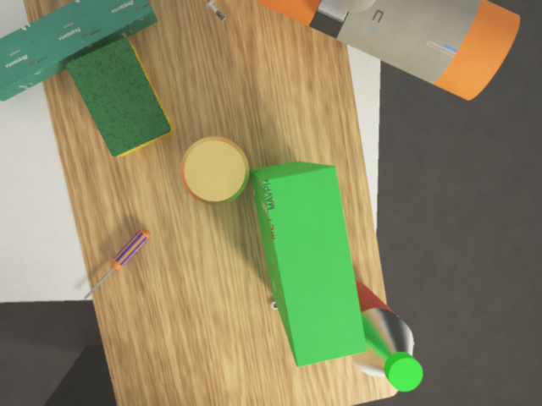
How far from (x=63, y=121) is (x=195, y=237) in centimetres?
20.3

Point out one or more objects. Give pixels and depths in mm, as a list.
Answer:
- sponge [120, 97]: 520 mm
- can [214, 170]: 457 mm
- bottle [386, 343]: 438 mm
- box [309, 260]: 392 mm

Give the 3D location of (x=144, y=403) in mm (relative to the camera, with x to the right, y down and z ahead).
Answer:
(-159, 253, 601)

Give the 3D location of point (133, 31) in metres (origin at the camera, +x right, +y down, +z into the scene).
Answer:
(-0.156, -0.195, 0.544)

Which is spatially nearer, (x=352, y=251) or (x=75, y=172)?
(x=75, y=172)

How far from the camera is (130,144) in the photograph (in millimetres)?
526

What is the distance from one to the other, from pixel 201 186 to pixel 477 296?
115.2 centimetres

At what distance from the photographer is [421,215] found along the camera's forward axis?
1.322 metres

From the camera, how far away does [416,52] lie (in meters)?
0.449

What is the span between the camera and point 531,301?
4.530ft

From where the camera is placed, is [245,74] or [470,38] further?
[245,74]

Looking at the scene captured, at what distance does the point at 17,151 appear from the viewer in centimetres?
55.6

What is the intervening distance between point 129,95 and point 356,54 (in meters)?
0.271

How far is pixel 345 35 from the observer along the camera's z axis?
46.8 cm

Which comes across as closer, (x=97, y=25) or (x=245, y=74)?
(x=97, y=25)

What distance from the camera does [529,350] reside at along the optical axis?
1397 millimetres

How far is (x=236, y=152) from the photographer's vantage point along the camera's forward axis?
458mm

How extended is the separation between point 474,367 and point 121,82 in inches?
51.13
